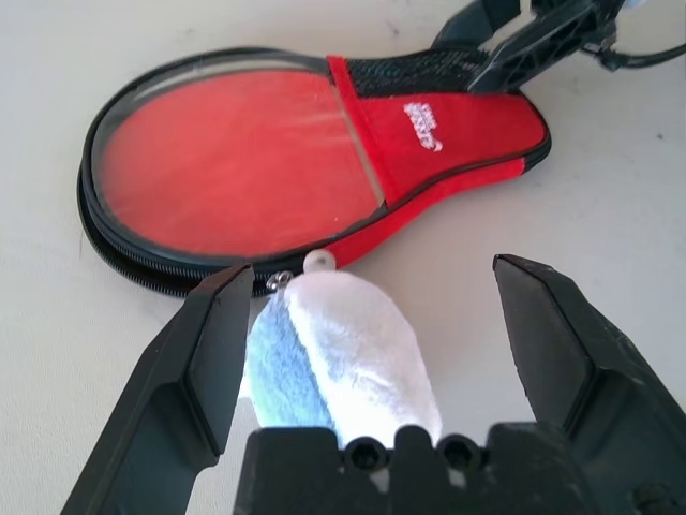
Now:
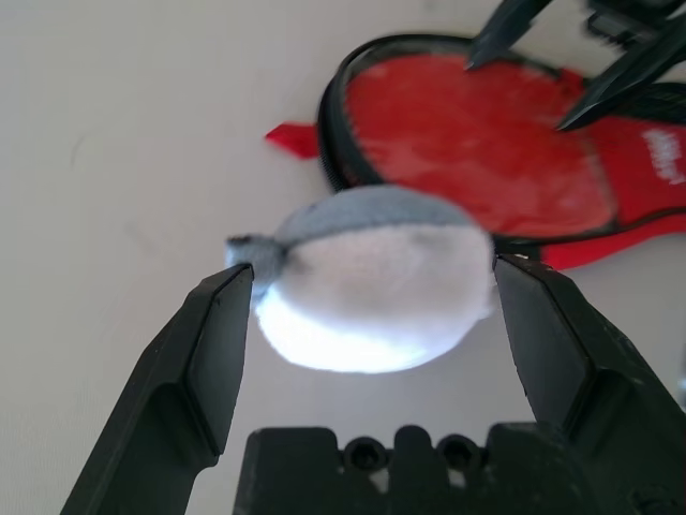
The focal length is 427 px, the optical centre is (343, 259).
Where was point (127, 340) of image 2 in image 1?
hidden
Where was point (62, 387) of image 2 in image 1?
hidden
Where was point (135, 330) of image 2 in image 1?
hidden
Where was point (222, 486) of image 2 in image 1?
out of view
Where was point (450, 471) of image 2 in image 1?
on the gripper
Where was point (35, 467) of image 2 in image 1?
out of view
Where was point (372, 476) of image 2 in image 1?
on the gripper
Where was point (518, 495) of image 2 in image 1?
on the gripper
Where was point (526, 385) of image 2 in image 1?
on the gripper
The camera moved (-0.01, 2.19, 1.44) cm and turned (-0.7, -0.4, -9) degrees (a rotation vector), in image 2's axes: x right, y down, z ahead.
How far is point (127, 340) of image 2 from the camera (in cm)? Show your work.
Match in image 1: hidden, so can't triangulate
Depth by eye: about 17.0 cm
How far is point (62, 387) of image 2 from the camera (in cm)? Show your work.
Match in image 1: hidden, so can't triangulate
Depth by eye: about 15.6 cm
